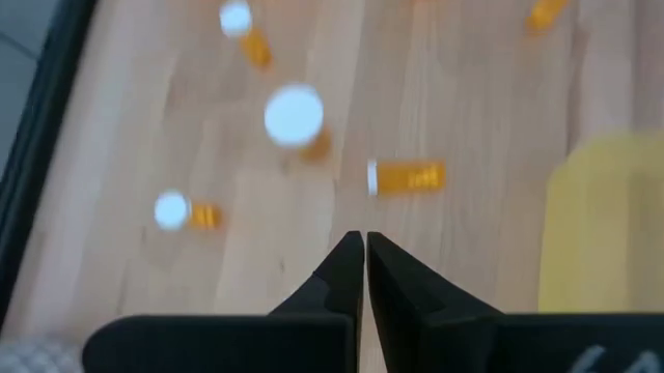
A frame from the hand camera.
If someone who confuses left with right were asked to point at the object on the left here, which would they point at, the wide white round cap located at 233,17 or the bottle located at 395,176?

the bottle

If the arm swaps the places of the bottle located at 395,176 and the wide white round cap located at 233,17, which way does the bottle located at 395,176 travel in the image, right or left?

left

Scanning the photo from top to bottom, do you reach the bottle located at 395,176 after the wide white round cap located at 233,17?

yes

